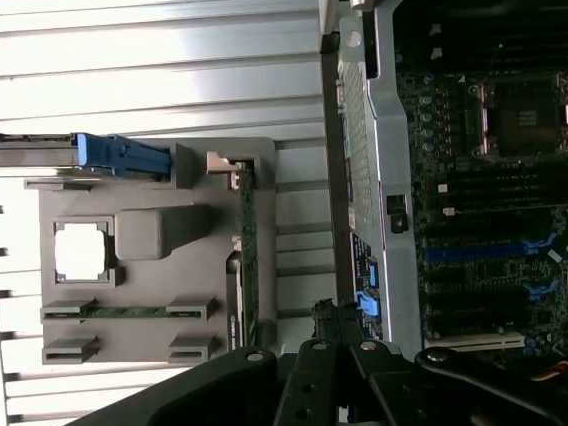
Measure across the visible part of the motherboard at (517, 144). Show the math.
Physical size: about 29.9 cm
Edge pixels: (514, 22), (524, 356)
Size in pixels = sqrt((524 - 514)^2 + (356 - 22)^2) = 334 px
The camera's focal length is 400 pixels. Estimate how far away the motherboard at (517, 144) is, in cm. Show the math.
Depth = focal length * physical size / size in pixels = 400 * 29.9 / 334 = 35.8 cm
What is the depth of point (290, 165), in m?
0.369
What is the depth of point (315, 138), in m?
0.368
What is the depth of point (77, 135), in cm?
21.2
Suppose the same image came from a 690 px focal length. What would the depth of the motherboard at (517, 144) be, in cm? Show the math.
Depth = focal length * physical size / size in pixels = 690 * 29.9 / 334 = 61.8 cm
